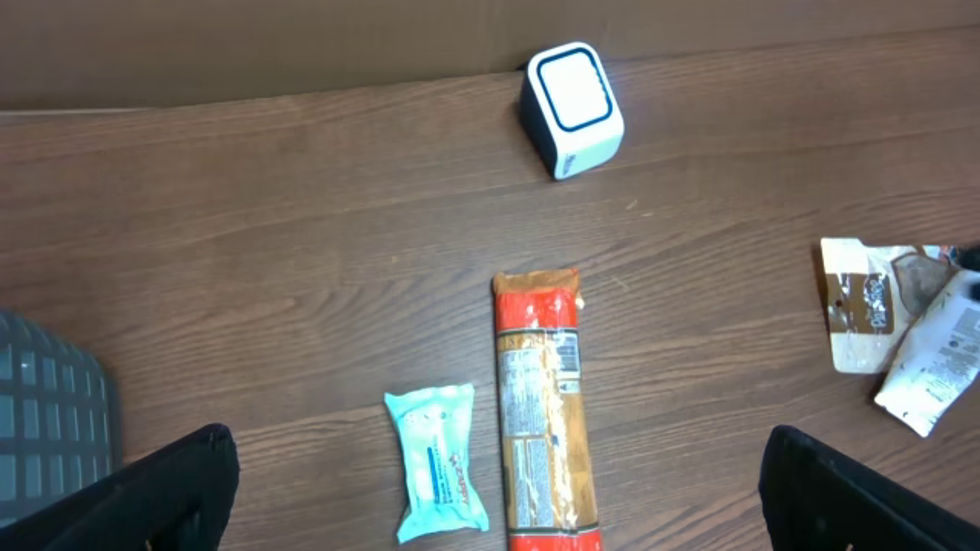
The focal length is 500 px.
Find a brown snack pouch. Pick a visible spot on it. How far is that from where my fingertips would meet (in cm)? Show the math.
Where the fingertips would meet: pixel (487, 452), depth ≈ 9.5 cm
Brown snack pouch: pixel (553, 515), depth ≈ 43.6 cm
Ahead = object depth − fingertip depth = 43.6 − 9.5 = 34.1 cm
Right of the fingertips ≈ 5.5 cm
Down from the fingertips ≈ 17.6 cm
Total distance = √(ahead² + right² + down²) = √(34.1² + 5.5² + 17.6²) = 38.8 cm
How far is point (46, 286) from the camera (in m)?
0.490
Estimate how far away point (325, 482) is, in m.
0.460
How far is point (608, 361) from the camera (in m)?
0.529
